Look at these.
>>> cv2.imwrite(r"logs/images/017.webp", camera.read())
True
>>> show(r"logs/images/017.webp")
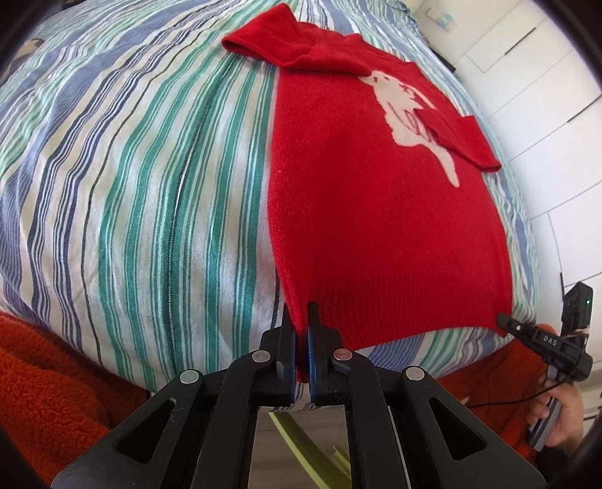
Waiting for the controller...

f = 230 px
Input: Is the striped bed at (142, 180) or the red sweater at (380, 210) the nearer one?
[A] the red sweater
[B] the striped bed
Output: [B]
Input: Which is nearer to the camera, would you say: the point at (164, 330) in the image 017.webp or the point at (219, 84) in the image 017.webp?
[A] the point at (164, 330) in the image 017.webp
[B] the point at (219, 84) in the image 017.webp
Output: [A]
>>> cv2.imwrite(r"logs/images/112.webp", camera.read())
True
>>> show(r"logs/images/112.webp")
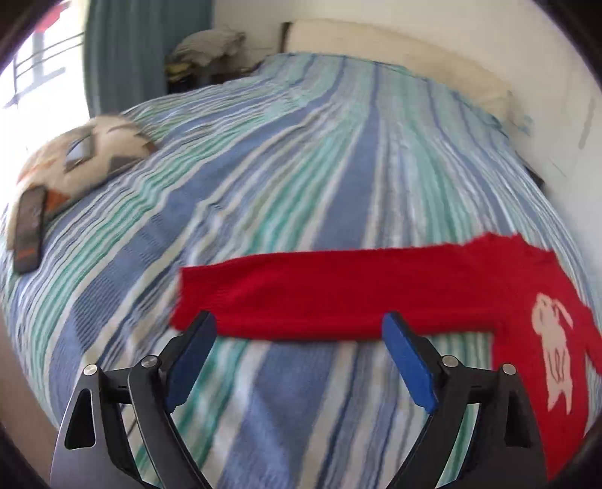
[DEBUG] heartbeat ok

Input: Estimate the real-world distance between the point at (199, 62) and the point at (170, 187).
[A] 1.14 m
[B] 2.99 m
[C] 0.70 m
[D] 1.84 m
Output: [D]
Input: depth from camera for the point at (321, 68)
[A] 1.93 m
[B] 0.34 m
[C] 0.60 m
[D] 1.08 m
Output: [D]
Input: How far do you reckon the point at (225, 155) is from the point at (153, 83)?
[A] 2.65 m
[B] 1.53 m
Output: [B]
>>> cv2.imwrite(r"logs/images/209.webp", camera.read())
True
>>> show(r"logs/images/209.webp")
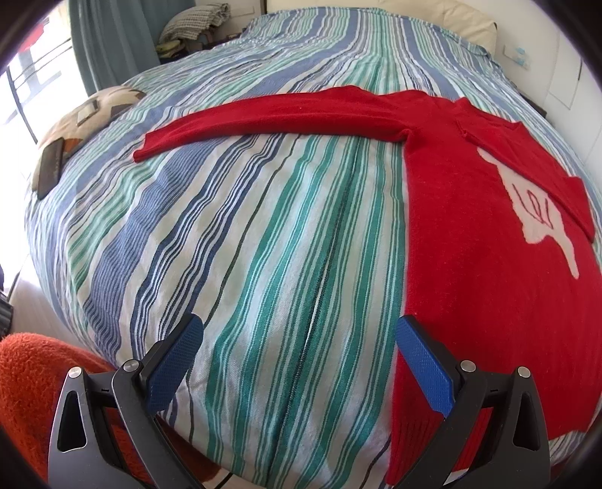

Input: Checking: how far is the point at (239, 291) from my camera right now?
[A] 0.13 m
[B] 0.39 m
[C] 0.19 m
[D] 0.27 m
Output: [A]
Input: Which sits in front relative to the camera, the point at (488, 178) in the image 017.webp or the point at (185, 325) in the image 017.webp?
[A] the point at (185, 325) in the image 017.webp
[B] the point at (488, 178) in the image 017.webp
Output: [A]
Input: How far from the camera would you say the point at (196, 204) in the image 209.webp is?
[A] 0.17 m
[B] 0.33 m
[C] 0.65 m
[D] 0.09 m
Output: [A]
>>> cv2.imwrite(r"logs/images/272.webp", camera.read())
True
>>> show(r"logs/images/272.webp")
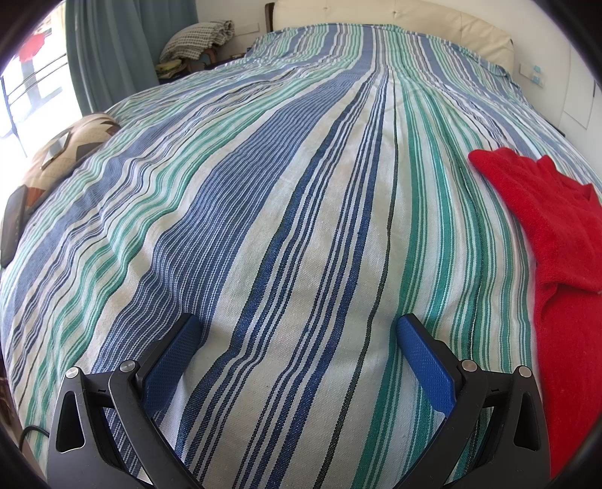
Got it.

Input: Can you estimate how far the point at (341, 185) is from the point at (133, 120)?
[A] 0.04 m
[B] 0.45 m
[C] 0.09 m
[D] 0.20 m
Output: [B]
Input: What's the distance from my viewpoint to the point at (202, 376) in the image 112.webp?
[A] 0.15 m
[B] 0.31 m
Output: [A]
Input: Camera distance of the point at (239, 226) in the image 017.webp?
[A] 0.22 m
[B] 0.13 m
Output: [B]
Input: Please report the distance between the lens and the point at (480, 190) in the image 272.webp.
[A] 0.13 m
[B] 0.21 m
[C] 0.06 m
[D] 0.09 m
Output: [A]
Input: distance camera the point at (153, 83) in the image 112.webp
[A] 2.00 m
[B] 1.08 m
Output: [B]
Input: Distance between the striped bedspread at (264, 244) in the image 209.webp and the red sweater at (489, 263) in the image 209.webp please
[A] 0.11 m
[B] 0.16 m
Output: [B]
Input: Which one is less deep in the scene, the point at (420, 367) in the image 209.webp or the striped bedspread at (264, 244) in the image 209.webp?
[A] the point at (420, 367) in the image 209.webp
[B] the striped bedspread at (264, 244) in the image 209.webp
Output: [A]
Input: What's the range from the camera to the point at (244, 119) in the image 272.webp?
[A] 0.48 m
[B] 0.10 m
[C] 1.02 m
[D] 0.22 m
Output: [D]
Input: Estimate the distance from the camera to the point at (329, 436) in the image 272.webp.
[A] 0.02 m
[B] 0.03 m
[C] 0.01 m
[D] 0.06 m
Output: [D]
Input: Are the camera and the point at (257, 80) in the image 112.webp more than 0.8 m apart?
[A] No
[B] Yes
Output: [B]
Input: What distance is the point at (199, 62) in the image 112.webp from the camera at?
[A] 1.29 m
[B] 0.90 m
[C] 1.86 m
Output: [A]
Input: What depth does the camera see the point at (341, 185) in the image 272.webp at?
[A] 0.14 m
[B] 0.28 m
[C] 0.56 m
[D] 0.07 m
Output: [A]
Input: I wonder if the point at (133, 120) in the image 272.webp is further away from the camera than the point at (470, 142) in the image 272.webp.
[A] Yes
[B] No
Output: [A]
